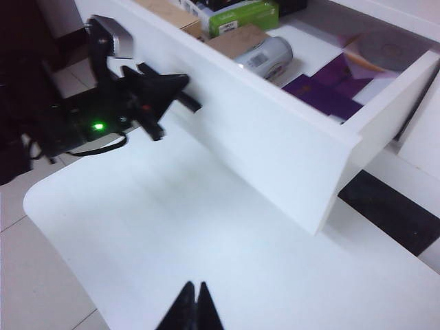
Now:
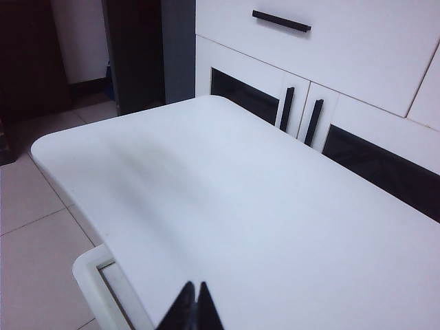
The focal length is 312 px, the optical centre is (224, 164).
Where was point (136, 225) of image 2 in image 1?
[129, 297]
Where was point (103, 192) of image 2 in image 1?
[95, 259]
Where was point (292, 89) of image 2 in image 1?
hidden
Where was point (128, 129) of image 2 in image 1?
[113, 165]
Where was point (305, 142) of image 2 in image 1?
hidden
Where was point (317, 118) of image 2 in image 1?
hidden
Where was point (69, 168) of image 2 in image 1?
[60, 229]
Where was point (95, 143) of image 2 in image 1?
[82, 190]
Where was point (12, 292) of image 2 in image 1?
[45, 270]
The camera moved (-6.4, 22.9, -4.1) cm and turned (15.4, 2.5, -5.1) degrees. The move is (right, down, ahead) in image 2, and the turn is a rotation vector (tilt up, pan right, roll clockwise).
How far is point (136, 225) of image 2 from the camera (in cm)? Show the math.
Same point in image 1: (129, 297)
Lens distortion: small
With the camera's turn undone = (129, 297) rotated by (-15.4, -2.5, 5.1) degrees = (78, 403)
Shift in y = 403 - 225 = 178 px
Pixels from centre = 403 - 164 = 239 px
Depth = (focal length × move down - pixels from centre × move ahead) / shift = (312 × 22.9 - 239 × (-4.1)) / 178 = (7144.8 - (-979.9)) / 178 = 8124.7 / 178 = 45.6 cm
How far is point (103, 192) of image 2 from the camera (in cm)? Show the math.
Same point in image 1: (95, 259)
Lens distortion: small
With the camera's turn undone = (95, 259) rotated by (-15.4, -2.5, 5.1) degrees = (48, 350)
Shift in y = 350 - 192 = 158 px
Pixels from centre = 350 - 164 = 186 px
Depth = (focal length × move down - pixels from centre × move ahead) / shift = (312 × 22.9 - 186 × (-4.1)) / 158 = (7144.8 - (-762.6)) / 158 = 7907.4 / 158 = 50.0 cm
